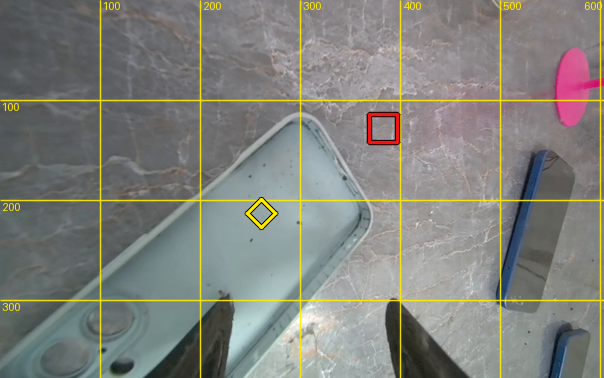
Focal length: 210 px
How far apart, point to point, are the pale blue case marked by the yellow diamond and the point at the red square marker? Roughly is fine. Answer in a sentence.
The distance is about 0.09 m.
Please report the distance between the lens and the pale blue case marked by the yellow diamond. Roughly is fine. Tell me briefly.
Close to 0.11 m.
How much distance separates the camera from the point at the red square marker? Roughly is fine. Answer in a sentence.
The depth is 0.13 m.
